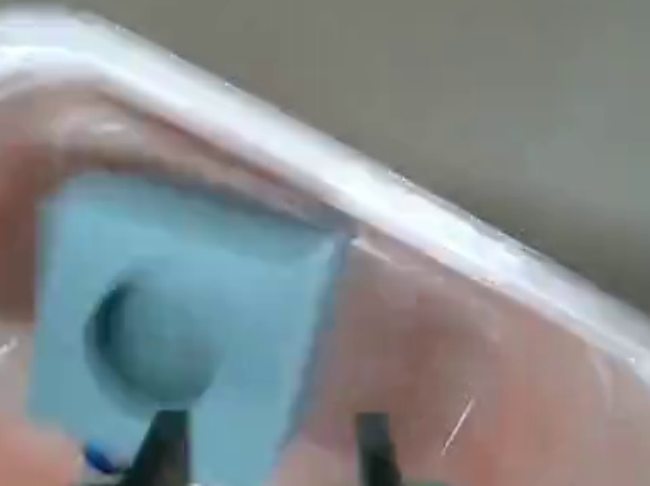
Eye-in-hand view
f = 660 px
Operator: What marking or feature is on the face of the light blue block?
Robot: a round hollow
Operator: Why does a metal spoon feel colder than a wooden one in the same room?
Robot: Metal conducts heat away from your hand faster than wood does, so it feels colder even at the same temperature.
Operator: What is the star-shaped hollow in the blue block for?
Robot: The hollow in the blue block is round, not star-shaped, and the photo doesn't show what it's for.
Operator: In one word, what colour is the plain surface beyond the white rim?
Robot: Grey
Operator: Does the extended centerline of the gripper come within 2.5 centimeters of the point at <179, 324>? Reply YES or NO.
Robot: NO
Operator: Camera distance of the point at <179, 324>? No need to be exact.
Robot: 27 centimeters
